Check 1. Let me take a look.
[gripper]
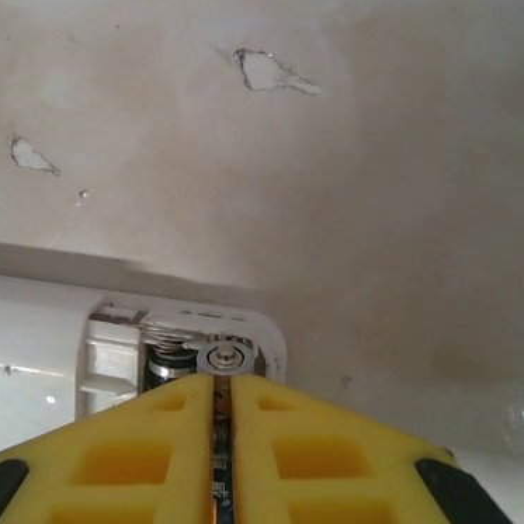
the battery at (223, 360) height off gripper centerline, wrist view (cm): 0.4 up
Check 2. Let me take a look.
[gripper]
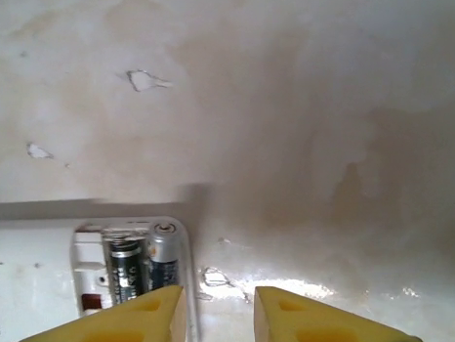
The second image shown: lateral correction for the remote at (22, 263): left
